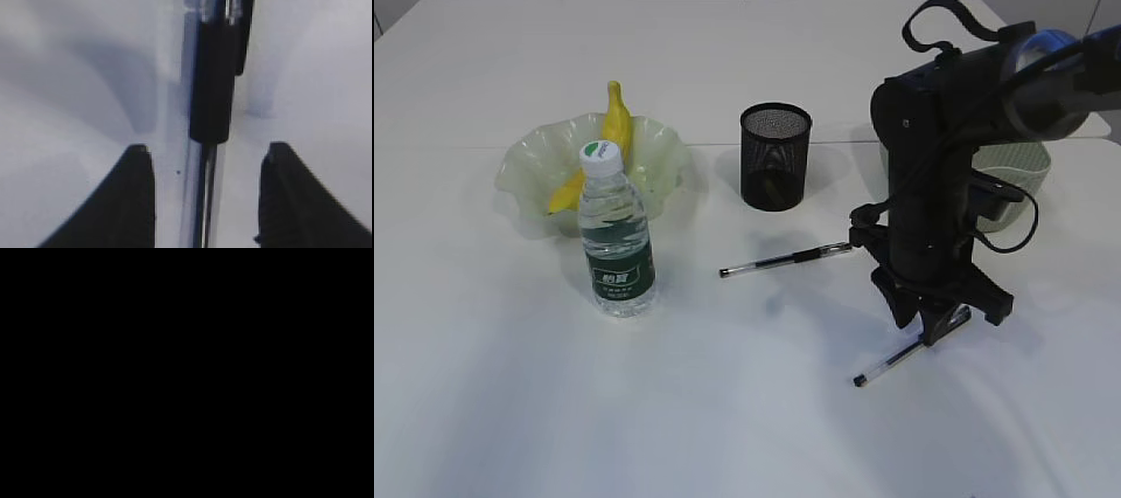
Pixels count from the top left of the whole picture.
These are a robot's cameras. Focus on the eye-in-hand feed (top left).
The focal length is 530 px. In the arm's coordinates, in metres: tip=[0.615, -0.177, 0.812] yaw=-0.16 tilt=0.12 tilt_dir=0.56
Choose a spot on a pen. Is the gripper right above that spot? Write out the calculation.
Pen: pixel (219, 57)
Going straight down, the gripper lands at: (200, 134)
Gap right in the picture: about 0.005 m
Gap up in the picture: about 0.019 m
Picture right, in the arm's axes = (cos(yaw), sin(yaw)) = (cos(-0.16), sin(-0.16)) = (0.987, -0.159)
Picture up, in the arm's axes = (-sin(yaw), cos(yaw)) = (0.159, 0.987)
Move = gap right * picture right + gap up * picture up = 0.005 * (0.987, -0.159) + 0.019 * (0.159, 0.987) = (0.008, 0.018) m
Goal = tip + move = (0.615, -0.177) + (0.008, 0.018) = (0.623, -0.159) m
Distance to move = sqrt(0.008^2 + 0.018^2) = 0.01970 m
Lined up (within 0.02 m)? 0.01970 < 0.02, so yes
